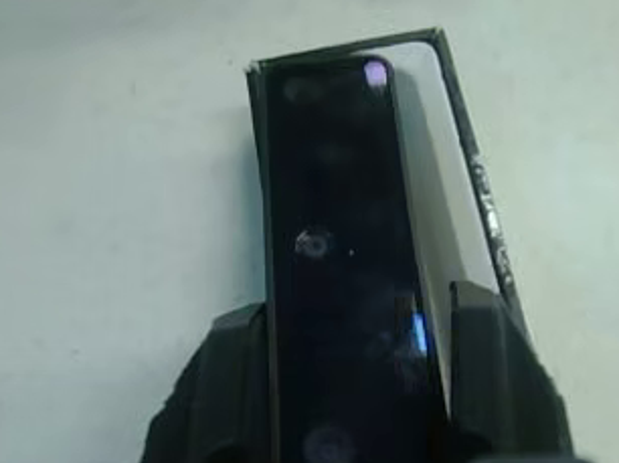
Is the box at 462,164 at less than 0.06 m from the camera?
no

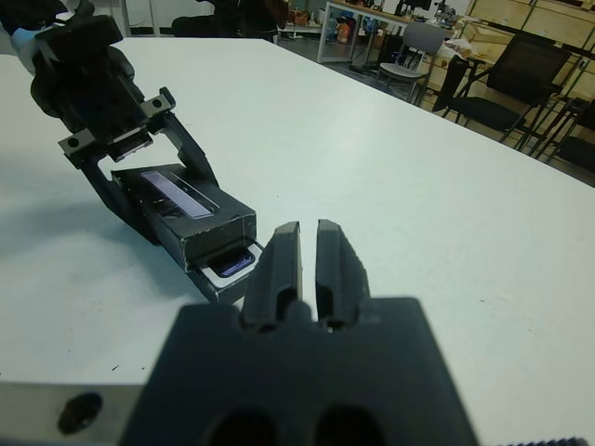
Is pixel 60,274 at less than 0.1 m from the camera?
no

